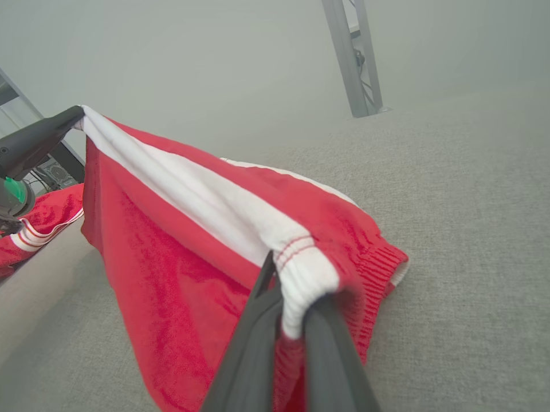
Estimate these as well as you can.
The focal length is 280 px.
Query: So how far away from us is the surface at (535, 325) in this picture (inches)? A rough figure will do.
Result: 4 in
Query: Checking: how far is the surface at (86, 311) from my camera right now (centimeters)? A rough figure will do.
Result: 27 cm
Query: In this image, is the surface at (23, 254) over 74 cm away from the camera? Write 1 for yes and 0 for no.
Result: 0
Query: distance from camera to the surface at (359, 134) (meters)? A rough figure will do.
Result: 0.32 m
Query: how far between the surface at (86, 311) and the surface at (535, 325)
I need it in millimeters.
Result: 338 mm
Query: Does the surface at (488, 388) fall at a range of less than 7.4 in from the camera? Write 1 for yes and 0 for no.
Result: 1
